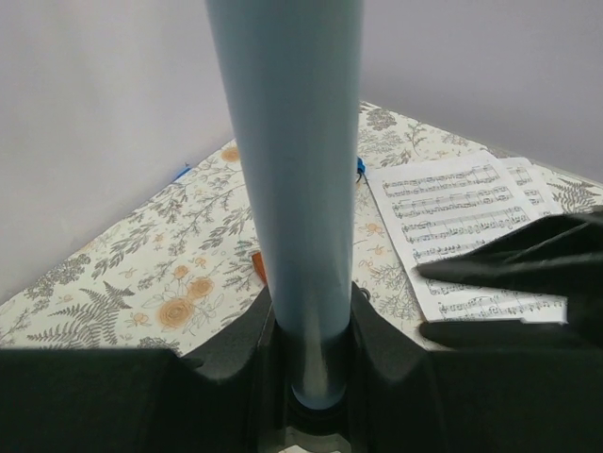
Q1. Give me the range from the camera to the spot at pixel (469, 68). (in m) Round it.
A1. Around 0.65 m

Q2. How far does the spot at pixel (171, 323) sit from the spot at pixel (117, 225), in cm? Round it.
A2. Around 19 cm

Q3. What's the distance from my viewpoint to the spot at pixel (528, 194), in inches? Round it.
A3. Around 22 in

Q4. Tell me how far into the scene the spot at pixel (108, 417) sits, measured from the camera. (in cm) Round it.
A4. Around 3 cm

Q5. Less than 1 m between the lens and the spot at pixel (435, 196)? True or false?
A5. True

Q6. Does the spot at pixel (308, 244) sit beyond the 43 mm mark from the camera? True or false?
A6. True

